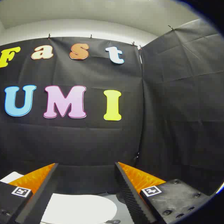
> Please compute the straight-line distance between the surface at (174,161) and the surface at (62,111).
105.0 centimeters
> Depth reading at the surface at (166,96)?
89.9 centimeters
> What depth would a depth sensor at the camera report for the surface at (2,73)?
66.5 centimeters
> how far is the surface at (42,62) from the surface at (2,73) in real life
47.1 centimeters
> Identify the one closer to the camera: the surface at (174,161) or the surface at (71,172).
The surface at (174,161)
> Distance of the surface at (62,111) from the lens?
87.7 centimeters
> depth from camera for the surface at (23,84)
76.5 centimeters
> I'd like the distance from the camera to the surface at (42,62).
85.2 centimeters
